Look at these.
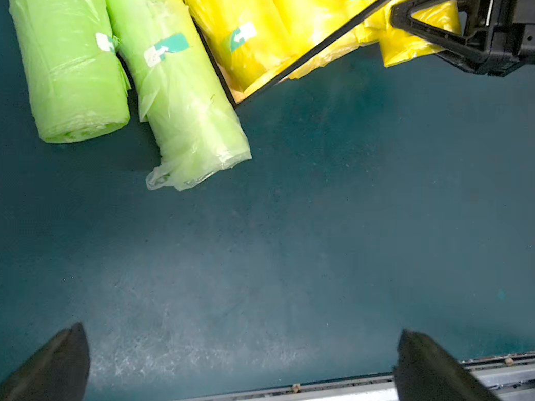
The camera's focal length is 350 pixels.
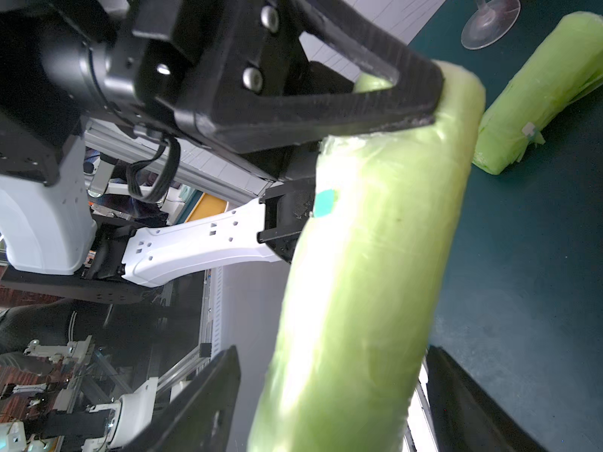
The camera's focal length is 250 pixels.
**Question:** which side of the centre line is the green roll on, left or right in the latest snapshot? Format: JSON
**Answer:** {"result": "right"}

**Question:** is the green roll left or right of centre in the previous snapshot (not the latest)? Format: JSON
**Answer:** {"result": "left"}

